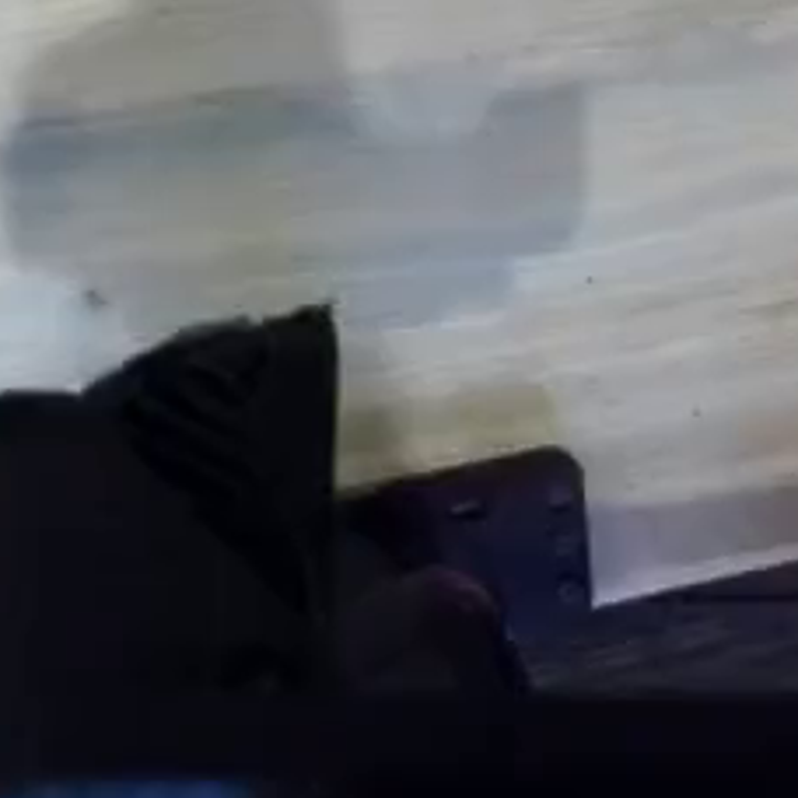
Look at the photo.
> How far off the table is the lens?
Around 0.425 meters.
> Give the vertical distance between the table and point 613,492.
Around 0.000 meters.
